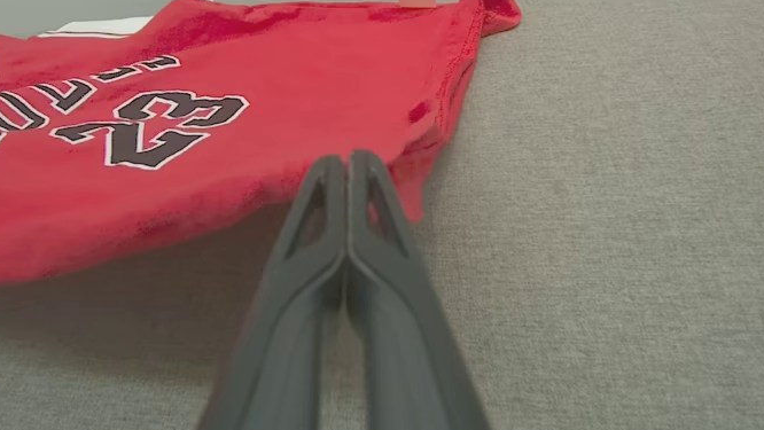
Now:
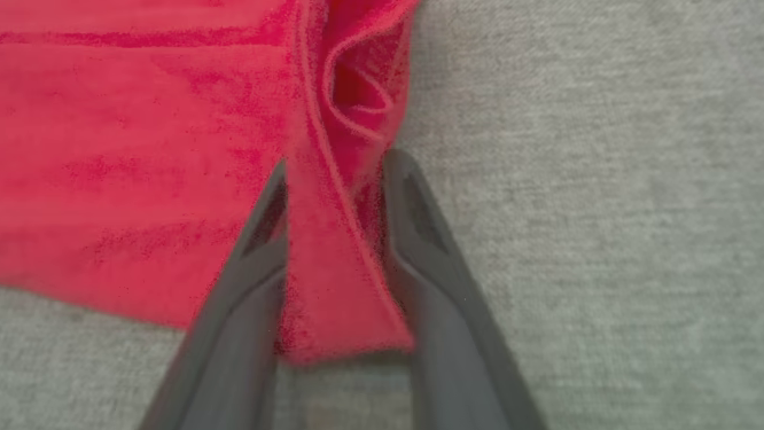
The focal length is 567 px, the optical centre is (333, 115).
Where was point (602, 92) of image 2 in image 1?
[532, 220]
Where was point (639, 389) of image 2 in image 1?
[536, 326]
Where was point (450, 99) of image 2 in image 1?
[467, 218]
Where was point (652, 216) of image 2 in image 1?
[547, 268]
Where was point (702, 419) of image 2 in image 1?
[558, 336]
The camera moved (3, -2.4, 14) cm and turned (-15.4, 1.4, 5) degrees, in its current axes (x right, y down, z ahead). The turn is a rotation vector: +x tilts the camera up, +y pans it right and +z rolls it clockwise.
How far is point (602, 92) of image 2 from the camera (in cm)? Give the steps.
Same point in image 1: (532, 220)
Lens distortion: small
Without the rotation = (532, 220) rotated by (15.4, -1.4, -5) degrees = (516, 49)
Shift in x = 516 - 602 = -86 px
Pixels from centre = 516 - 333 = 183 px
Depth = (focal length · move right - pixels from centre · move ahead) / shift = (567 · 3 - 183 · 14) / (-86) = (1701 - 2562) / (-86) = -861 / (-86) = 10.0 cm
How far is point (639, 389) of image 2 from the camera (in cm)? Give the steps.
Same point in image 1: (536, 326)
Lens distortion: small
Without the rotation = (536, 326) rotated by (15.4, -1.4, -5) degrees = (520, 148)
Shift in y = 148 - 389 = -241 px
Pixels from centre = 148 - 115 = 33 px
Depth = (focal length · move down - pixels from centre · move ahead) / shift = (567 · (-2.4) - 33 · 14) / (-241) = (-1360.8 - 462) / (-241) = -1822.8 / (-241) = 7.6 cm
